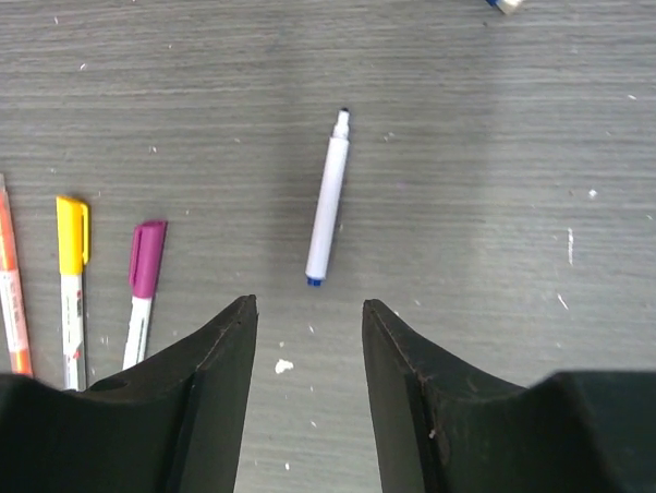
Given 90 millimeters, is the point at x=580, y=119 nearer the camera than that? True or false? False.
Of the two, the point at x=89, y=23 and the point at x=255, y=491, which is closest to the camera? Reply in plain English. The point at x=89, y=23, by the look of it.
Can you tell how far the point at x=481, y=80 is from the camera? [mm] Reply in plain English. 190 millimeters from the camera.
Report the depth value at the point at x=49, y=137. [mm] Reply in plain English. It's 221 millimeters away.
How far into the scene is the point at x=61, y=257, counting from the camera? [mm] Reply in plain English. About 223 millimeters from the camera.
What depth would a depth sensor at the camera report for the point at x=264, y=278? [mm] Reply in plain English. Looks like 221 millimeters.
